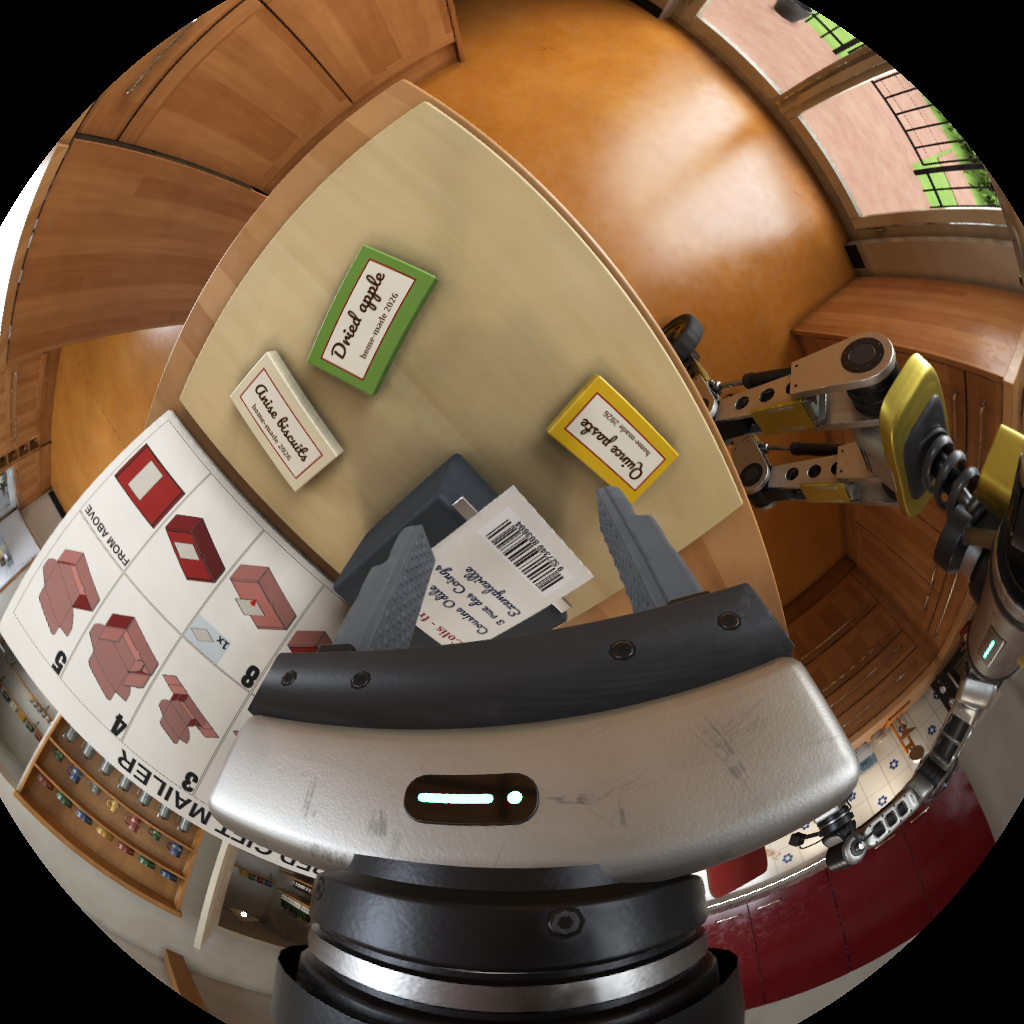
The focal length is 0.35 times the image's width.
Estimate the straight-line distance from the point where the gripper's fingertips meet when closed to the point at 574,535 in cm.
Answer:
13.7

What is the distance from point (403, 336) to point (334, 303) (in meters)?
0.056

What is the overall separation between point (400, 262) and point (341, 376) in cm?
8.6

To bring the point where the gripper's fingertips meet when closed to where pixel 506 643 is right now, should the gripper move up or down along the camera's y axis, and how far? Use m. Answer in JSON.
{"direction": "down", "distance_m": 0.018}

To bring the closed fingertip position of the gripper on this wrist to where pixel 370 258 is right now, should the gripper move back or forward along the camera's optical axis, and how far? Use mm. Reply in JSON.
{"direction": "forward", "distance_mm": 20}

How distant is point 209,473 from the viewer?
250 millimetres

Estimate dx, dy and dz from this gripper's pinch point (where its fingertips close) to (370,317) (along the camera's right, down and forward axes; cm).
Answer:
(-9.1, -13.2, 3.9)

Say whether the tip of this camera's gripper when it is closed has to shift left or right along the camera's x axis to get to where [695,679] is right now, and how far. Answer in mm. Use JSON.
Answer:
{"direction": "right", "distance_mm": 29}

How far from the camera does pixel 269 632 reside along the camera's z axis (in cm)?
25.6

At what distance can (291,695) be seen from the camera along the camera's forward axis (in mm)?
58

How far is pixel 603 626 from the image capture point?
62 mm

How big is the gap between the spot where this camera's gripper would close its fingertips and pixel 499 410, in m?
0.111

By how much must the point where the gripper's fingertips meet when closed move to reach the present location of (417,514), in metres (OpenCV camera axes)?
(-0.051, -0.005, 0.034)

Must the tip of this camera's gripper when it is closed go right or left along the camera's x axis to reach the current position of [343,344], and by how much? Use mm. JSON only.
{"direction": "left", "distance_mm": 112}

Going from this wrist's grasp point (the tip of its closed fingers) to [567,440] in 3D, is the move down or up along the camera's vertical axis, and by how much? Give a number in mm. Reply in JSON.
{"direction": "up", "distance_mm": 54}

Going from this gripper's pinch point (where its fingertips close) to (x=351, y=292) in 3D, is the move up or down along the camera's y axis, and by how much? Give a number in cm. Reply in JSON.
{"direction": "up", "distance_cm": 14.9}

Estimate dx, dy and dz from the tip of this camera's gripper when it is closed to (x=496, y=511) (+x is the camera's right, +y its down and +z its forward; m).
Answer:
(-0.008, -0.007, 0.032)

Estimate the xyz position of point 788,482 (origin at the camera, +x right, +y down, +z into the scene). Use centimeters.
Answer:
(62.3, -6.6, 62.5)

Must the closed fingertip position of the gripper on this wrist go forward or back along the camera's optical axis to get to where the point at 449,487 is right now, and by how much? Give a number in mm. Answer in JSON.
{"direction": "forward", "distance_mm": 43}
